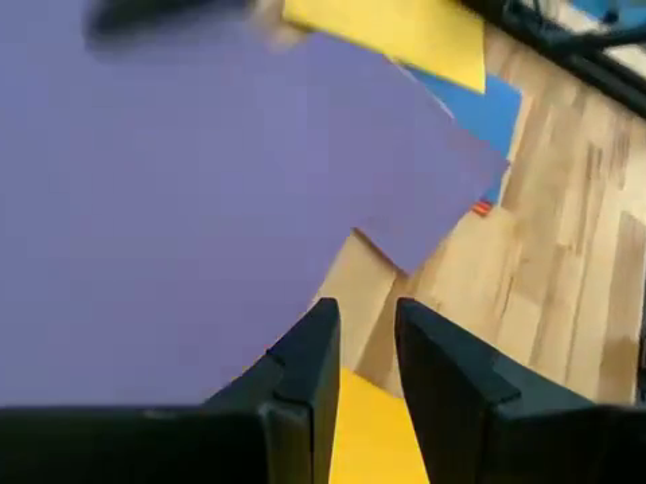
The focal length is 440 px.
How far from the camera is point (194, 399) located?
0.38 m

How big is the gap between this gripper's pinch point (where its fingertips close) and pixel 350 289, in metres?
0.35

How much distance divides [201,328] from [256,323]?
5.1cm

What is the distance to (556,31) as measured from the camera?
0.73m

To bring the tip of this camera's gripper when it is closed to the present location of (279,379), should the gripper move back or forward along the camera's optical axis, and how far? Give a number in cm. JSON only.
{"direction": "back", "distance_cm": 4.4}

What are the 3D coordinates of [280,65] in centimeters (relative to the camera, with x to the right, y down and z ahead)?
(-5.4, -22.5, 55.7)

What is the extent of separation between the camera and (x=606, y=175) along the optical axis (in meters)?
0.65

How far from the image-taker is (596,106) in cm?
70.9

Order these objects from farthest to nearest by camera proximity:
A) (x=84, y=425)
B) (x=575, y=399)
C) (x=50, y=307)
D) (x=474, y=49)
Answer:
(x=474, y=49) → (x=50, y=307) → (x=575, y=399) → (x=84, y=425)

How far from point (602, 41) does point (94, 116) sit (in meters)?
0.74

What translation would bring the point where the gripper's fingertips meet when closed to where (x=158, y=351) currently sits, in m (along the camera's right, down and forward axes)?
(-0.158, 0.077, 0.276)

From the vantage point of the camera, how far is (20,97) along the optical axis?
1.471 ft

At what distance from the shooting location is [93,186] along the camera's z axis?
16.99 inches

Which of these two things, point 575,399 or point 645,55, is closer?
point 575,399

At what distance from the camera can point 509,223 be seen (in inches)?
21.80

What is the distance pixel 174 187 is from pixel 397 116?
0.30 metres

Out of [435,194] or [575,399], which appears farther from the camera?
[435,194]

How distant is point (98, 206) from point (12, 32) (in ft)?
0.76

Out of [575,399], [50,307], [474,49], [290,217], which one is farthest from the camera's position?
[474,49]

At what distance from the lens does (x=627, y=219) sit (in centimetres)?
61.8

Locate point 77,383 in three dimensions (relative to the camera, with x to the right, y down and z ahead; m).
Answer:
(-0.203, 0.117, 0.359)

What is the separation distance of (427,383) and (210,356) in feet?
1.14

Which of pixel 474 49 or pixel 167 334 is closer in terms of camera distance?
pixel 167 334

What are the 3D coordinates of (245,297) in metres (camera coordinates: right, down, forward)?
(-0.075, 0.054, 0.426)

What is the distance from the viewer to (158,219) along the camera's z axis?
0.43 m

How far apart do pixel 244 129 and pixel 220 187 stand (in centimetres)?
8.2

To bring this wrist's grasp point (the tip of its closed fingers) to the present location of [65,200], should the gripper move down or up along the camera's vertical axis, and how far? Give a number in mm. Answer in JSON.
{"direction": "up", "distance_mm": 59}
